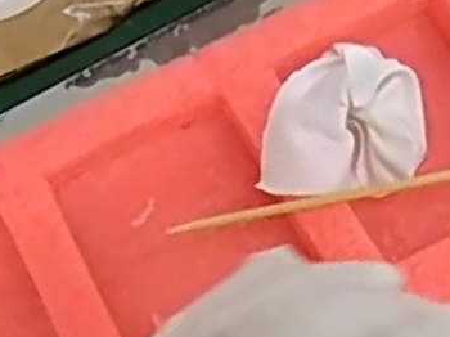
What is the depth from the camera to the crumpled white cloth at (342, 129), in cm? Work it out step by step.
Edge pixels: (262, 133), (426, 133)
Actual size across the view ≈ 4.5 cm
Size in pixels = 426 − 262 = 164 px
Focal length ≈ 920 px
Distance = focal length × actual size ÷ size in pixels = 920 × 4.5 ÷ 164 = 25.2 cm
